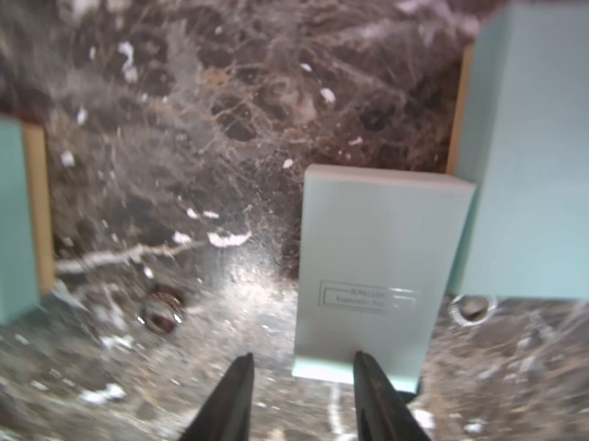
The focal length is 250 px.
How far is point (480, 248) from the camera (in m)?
0.080
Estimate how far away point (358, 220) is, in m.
0.079
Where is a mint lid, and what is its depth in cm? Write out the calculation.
Pixel: (382, 248)
Edges: (300, 264), (445, 287)
Size in pixels = √((445 - 300)² + (287 - 264)²) = 147 px
True size ≈ 4.9 cm
Depth = focal length · true size / size in pixels = 250 · 4.9 / 147 = 8.3 cm
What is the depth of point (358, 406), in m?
0.095
